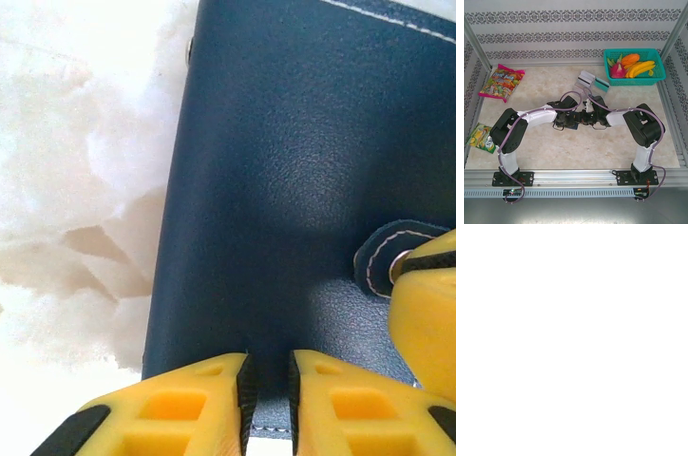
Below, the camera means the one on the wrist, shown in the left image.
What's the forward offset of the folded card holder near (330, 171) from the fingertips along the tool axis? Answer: Around 10mm
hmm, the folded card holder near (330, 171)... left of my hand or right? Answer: Right
